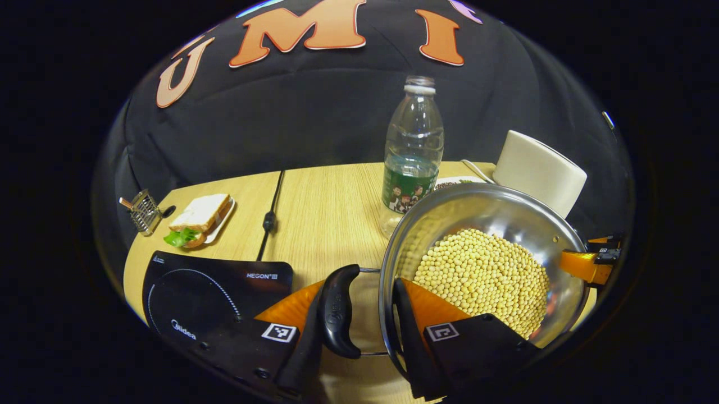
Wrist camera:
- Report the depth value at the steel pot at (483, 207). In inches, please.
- Approximately 7.0 in
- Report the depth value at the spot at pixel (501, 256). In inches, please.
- Approximately 6.4 in
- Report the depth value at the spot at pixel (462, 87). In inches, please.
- Approximately 11.2 in
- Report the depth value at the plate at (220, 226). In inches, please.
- Approximately 9.4 in
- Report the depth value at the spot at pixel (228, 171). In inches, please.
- Approximately 16.4 in
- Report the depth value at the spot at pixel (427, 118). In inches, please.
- Approximately 5.1 in
